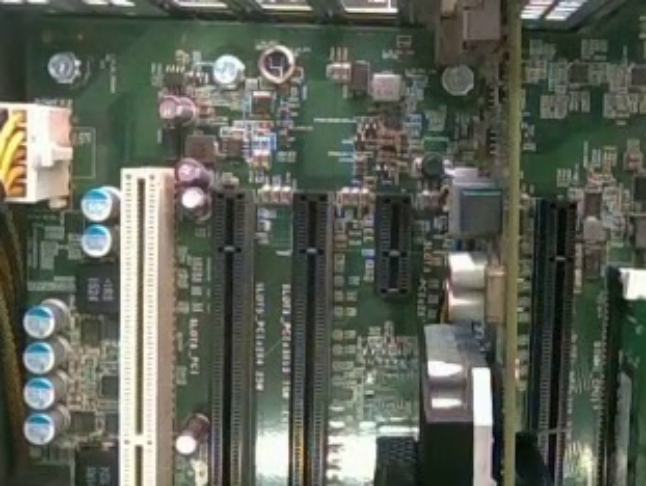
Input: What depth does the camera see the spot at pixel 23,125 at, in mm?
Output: About 195 mm.
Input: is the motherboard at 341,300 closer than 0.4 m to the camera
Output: Yes.
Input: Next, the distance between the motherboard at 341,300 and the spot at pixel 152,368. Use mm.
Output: About 50 mm.
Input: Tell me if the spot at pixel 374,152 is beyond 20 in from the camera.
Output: No.
